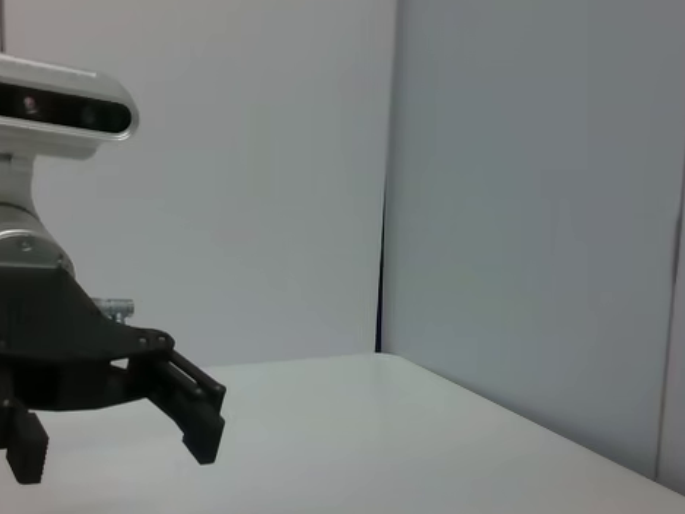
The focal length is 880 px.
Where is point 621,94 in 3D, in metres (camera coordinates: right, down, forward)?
(0.220, -0.129, 0.714)

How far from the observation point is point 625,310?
0.721 meters

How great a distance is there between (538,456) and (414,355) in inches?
11.05

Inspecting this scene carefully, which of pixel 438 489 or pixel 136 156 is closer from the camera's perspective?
pixel 438 489

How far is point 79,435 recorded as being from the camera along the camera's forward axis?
71.8 centimetres

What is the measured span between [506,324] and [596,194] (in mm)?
168

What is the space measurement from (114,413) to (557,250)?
16.36 inches

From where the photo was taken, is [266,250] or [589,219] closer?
[589,219]

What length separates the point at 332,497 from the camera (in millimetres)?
625

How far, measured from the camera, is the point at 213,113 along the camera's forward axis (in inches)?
35.32

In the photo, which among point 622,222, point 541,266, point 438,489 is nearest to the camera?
point 438,489

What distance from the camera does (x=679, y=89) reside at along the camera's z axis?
2.184 ft

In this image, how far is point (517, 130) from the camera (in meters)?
0.822

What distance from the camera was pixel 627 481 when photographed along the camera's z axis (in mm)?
688

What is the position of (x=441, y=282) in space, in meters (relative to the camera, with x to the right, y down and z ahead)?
(0.105, 0.027, 0.936)

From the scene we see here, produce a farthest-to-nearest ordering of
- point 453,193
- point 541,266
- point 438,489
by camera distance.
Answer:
point 453,193 > point 541,266 > point 438,489

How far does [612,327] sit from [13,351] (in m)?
0.504

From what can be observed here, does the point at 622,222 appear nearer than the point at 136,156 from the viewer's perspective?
Yes

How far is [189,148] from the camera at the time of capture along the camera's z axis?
89.2cm

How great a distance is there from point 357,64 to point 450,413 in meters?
0.390

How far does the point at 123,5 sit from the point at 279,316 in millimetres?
359

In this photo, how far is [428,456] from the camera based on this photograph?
2.339ft

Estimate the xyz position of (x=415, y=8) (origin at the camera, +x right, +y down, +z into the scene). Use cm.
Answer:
(7.7, -26.4, 94.9)
